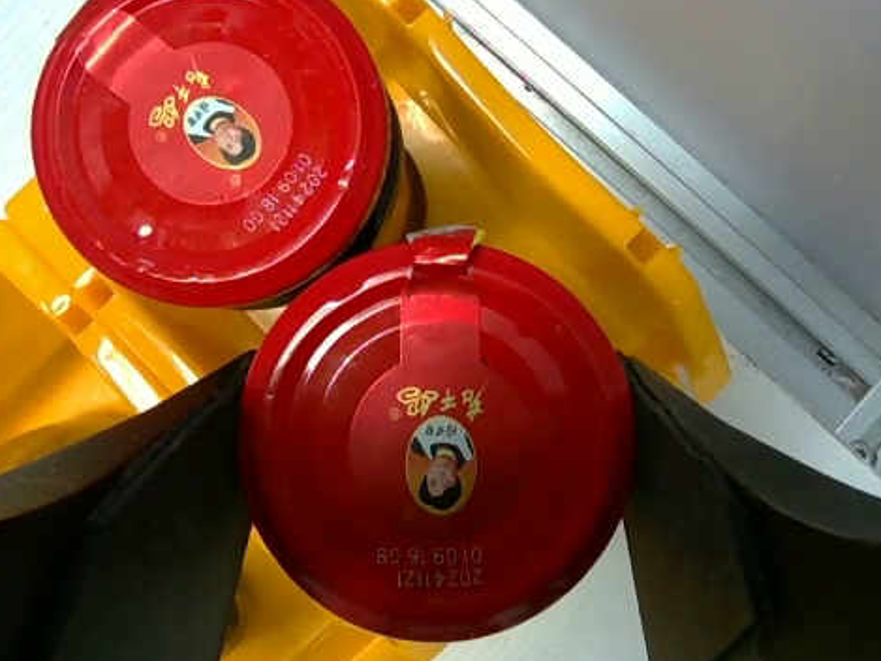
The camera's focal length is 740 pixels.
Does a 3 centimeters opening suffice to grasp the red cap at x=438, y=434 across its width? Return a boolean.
False
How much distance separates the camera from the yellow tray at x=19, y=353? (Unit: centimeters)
About 23.3 centimeters
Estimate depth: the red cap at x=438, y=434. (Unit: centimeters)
About 11.2 centimeters
